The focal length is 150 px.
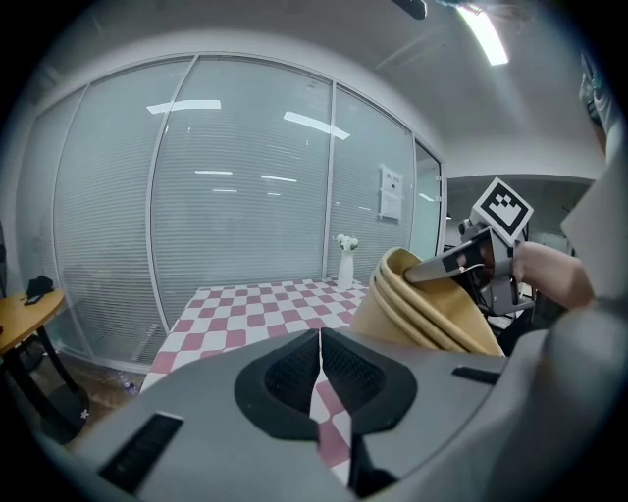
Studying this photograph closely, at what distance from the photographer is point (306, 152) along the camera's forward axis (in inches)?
34.21

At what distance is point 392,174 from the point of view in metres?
1.216

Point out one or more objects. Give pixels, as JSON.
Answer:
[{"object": "container", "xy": [430, 306]}]

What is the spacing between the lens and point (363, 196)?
3.654ft

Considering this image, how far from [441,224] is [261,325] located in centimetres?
259.0

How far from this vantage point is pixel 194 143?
58.2cm

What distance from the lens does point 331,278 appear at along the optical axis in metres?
1.019

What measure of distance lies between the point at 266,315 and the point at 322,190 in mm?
825

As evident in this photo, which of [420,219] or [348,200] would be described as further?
[420,219]

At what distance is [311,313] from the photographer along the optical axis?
584 millimetres

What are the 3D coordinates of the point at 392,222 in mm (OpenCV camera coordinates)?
(731, -289, 1303)

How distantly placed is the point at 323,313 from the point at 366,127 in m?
1.468

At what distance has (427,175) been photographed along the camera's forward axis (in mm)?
1574

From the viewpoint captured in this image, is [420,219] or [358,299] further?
[420,219]

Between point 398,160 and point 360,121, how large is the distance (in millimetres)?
556

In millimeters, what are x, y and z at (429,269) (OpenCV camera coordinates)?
(148, 22, 164)

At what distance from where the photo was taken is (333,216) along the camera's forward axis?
102.6cm
